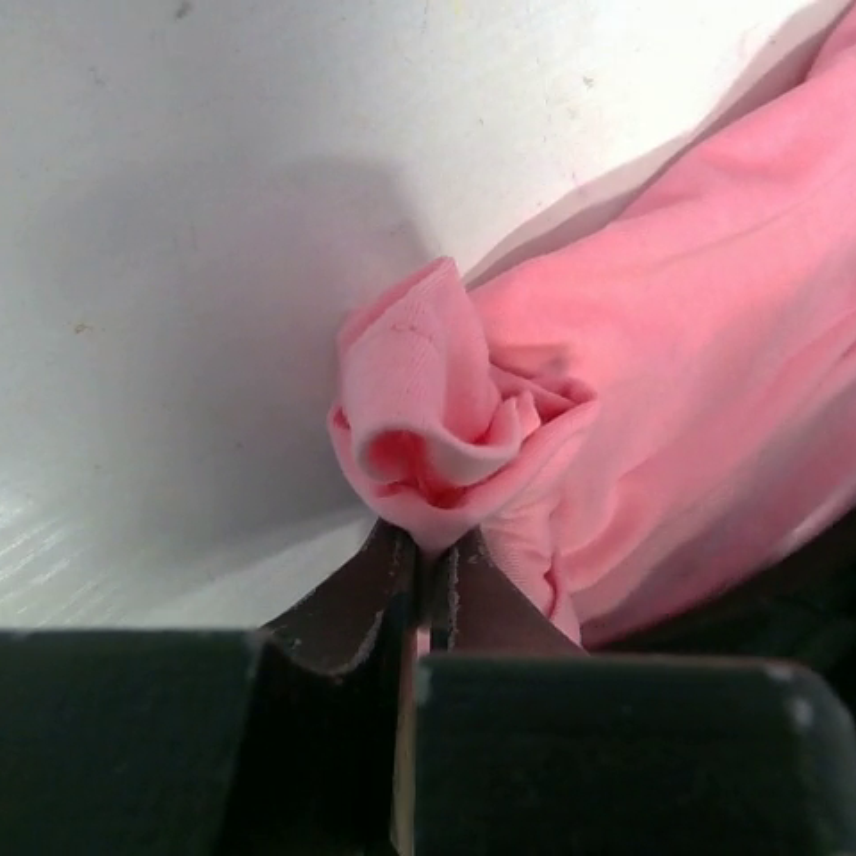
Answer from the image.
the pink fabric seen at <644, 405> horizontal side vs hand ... Right
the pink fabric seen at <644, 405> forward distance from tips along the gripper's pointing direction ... 0.03 m
